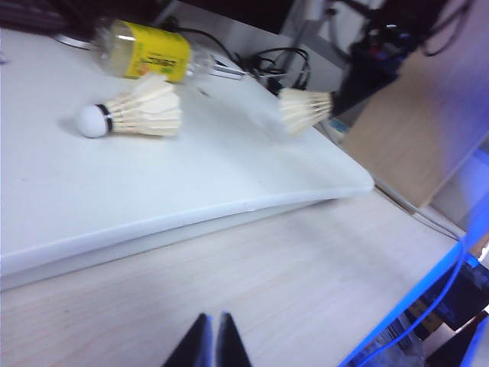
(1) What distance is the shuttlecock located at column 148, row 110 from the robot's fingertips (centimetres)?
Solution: Roughly 25.8 cm
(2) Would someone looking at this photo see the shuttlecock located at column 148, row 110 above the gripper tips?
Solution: Yes
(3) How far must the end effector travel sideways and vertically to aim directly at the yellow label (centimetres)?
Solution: 10.7 cm left / 1.4 cm up
